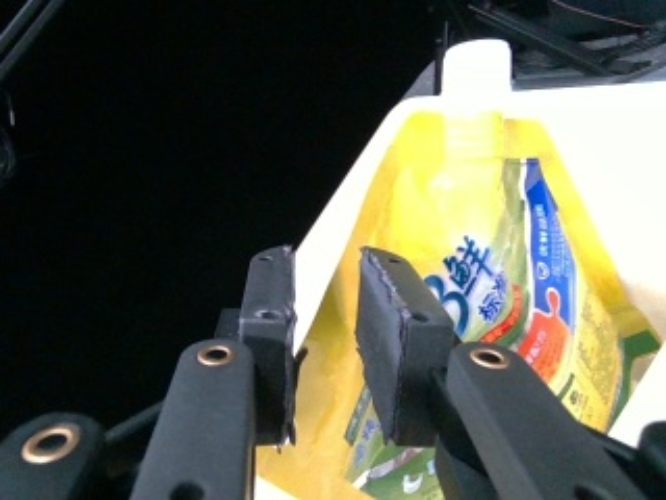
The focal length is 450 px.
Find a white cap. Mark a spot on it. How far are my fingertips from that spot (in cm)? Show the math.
Where the fingertips would meet: pixel (316, 276), depth: about 11.2 cm
White cap: pixel (477, 57), depth: about 14.3 cm
Forward = object depth - fingertip depth = 14.3 - 11.2 = 3.1 cm
Right of the fingertips: about 5.4 cm
Down from the fingertips: about -6.8 cm
Total distance = sqrt(forward^2 + right^2 + down^2) = sqrt(3.1^2 + 5.4^2 + (-6.8)^2) = 9.2 cm
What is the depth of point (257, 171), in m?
1.099
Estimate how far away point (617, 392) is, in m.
0.198
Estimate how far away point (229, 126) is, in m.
1.035
